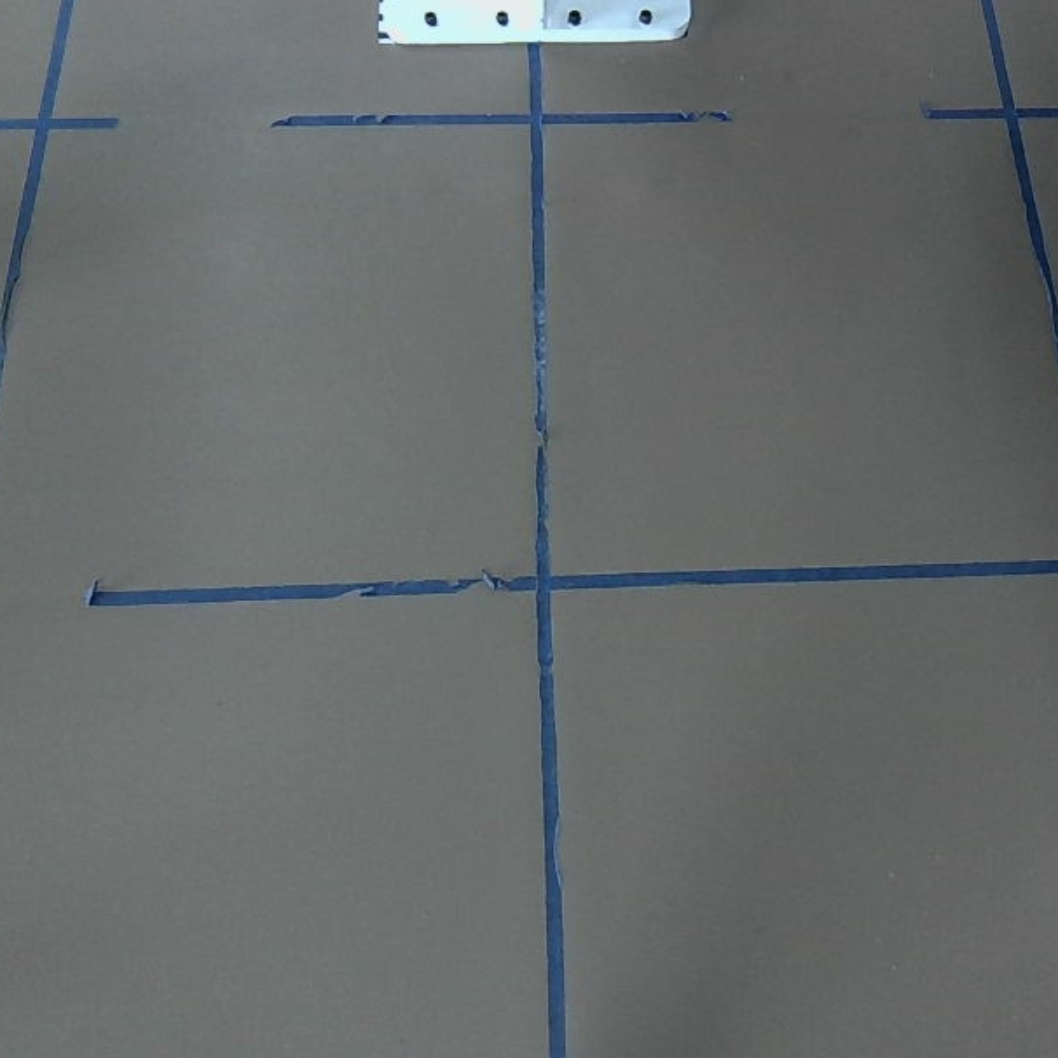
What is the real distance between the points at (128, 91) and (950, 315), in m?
0.69
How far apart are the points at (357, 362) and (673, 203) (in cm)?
28.2
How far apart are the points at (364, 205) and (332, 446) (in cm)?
21.0
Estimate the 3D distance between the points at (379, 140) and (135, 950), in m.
0.61
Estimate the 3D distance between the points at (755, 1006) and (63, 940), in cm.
42.1
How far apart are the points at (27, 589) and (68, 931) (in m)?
0.23
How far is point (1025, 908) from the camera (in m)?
0.76
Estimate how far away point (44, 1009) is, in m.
0.71
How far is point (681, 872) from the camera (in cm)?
76.0
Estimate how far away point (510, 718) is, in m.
0.80
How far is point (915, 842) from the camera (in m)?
0.78
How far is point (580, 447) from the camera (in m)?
0.88
